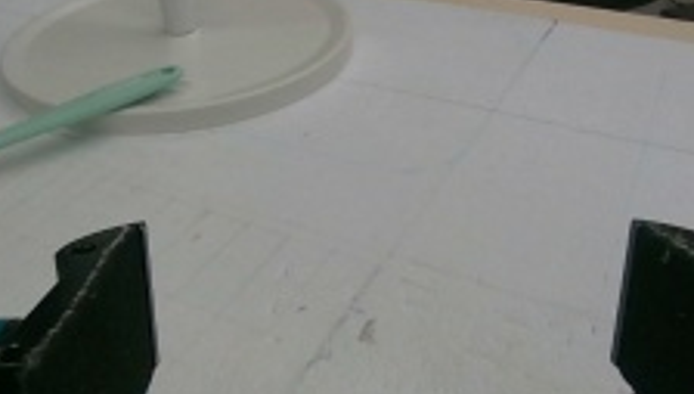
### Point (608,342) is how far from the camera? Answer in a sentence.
The image puts point (608,342) at a depth of 21.9 cm.

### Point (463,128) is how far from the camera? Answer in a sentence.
The image puts point (463,128) at a depth of 33.0 cm.

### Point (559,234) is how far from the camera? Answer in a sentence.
The image puts point (559,234) at a depth of 26.5 cm.

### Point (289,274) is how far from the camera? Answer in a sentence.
The image puts point (289,274) at a depth of 24.7 cm.

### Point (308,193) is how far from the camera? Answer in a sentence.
The image puts point (308,193) at a depth of 28.8 cm.

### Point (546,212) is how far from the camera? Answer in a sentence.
The image puts point (546,212) at a depth of 27.6 cm.

